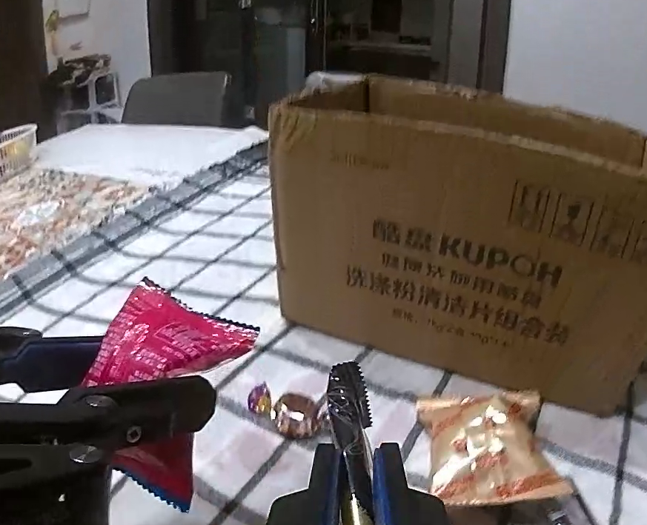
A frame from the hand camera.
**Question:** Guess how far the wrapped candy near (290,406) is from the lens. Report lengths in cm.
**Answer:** 23.6 centimetres

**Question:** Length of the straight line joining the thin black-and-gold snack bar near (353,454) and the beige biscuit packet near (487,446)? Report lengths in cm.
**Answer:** 10.3 centimetres

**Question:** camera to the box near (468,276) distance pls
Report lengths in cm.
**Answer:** 23.1 centimetres

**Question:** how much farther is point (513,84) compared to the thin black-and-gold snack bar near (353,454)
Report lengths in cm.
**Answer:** 111.8 centimetres

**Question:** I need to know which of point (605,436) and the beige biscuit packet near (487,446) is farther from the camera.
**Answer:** Point (605,436)

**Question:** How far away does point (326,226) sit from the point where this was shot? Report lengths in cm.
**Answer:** 26.0 centimetres

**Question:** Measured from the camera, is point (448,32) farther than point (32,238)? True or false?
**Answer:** True

